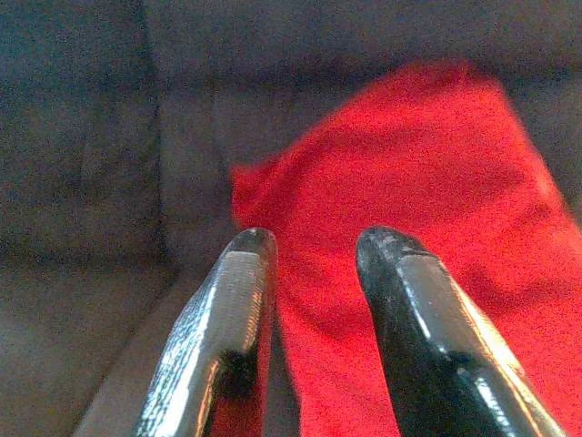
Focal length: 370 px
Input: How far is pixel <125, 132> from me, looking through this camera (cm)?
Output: 56.4 centimeters.
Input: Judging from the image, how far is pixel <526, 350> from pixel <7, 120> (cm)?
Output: 73.5 centimeters.
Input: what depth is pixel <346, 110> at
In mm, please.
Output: 460 millimeters.
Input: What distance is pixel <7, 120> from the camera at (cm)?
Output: 57.2 centimeters.
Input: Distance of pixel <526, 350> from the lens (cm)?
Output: 29.6 centimeters.
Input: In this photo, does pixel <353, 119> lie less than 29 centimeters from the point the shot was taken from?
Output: No.
